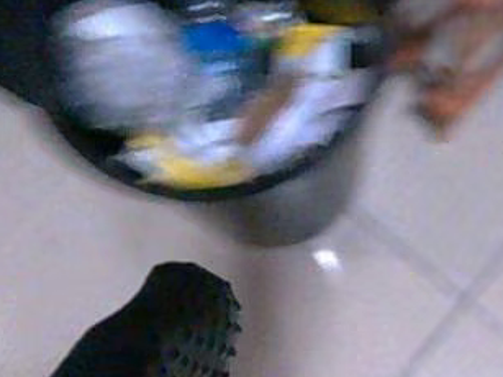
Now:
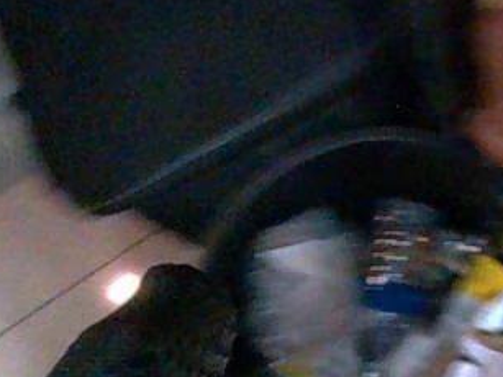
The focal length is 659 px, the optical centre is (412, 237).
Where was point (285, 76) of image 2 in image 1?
out of view
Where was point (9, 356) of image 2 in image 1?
out of view
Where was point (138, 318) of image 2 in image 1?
on the gripper
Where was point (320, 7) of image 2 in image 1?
out of view
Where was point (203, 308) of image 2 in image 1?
on the gripper
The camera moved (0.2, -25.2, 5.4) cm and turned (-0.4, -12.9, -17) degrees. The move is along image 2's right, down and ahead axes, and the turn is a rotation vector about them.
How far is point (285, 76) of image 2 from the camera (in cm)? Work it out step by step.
Same point in image 1: out of view, so can't triangulate
Depth ≈ 42.8 cm
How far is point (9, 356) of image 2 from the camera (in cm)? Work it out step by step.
Same point in image 1: out of view, so can't triangulate
Depth ≈ 69.1 cm
